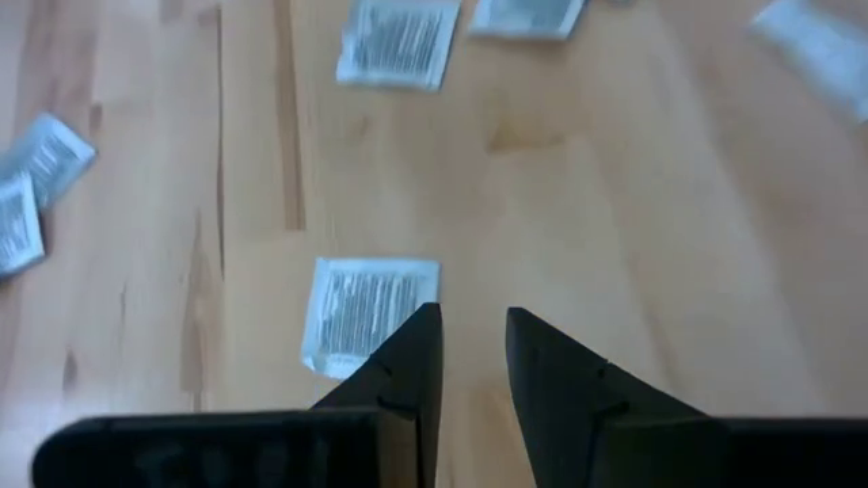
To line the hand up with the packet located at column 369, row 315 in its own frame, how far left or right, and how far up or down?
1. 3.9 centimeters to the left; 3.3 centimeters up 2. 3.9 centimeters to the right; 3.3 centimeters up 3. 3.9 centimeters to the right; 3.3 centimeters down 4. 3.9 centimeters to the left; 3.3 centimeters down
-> 4
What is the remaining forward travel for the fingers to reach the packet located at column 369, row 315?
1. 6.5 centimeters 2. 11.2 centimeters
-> 1
